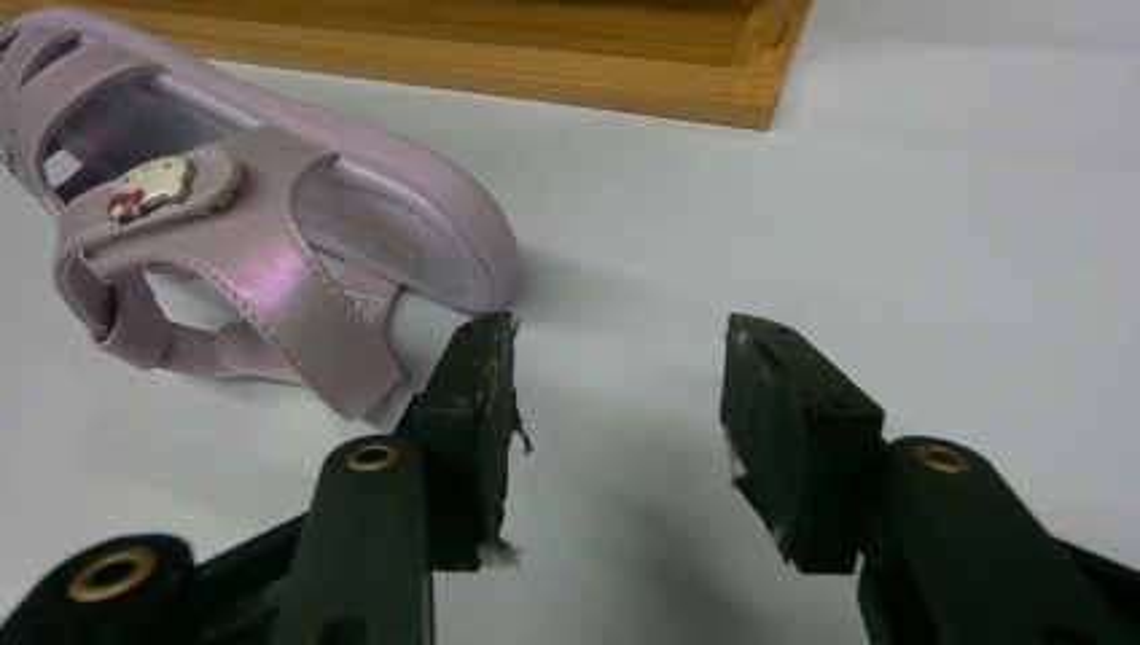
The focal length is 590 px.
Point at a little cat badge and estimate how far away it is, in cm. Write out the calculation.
Pixel: (151, 186)
Opposite edges: (107, 203), (193, 170)
Apparent span = √((193 − 107)² + (203 − 170)²) = 92 px
True span ≈ 1.7 cm
Distance = focal length × true span ÷ apparent span = 590 × 1.7 ÷ 92 = 10.9 cm
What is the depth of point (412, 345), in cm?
16.3
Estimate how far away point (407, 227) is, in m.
0.14
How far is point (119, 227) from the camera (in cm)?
11.0
